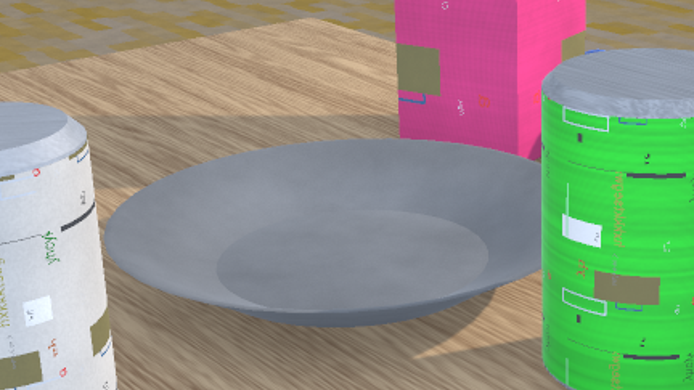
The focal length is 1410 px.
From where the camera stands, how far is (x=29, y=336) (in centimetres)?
34.7

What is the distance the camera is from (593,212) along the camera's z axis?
17.77 inches

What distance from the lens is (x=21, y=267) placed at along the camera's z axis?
0.341m

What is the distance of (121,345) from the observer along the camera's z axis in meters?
0.544

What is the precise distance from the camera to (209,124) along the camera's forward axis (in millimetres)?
811

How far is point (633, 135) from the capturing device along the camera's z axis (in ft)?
1.429

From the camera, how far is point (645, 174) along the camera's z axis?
439 mm

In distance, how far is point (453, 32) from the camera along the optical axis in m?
0.709
